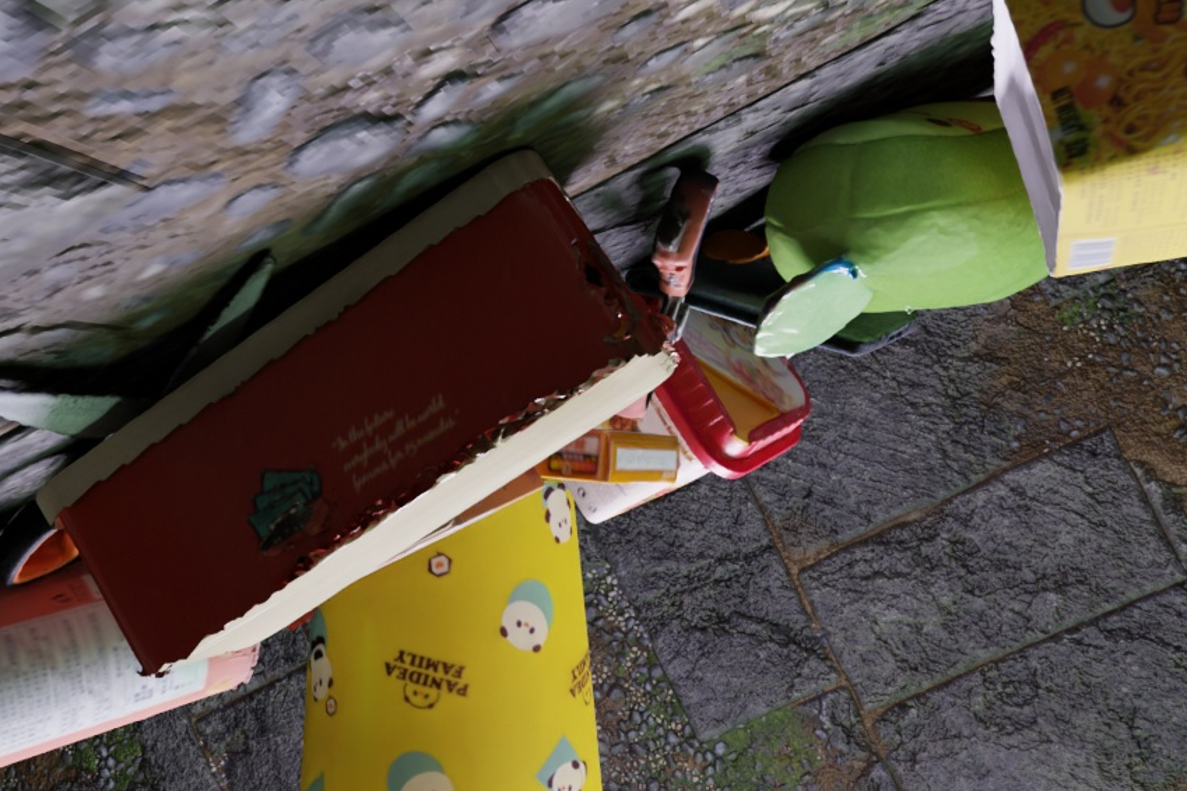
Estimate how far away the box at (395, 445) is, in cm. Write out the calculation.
Edges: (99, 587), (607, 254)
Physical size ≈ 17.4 cm
Apparent size = √((607 - 99)² + (587 - 254)²) = 607 px
Focal length ≈ 1280 px
Distance from the camera = focal length × physical size / apparent size = 1280 × 17.4 / 607 = 36.7 cm
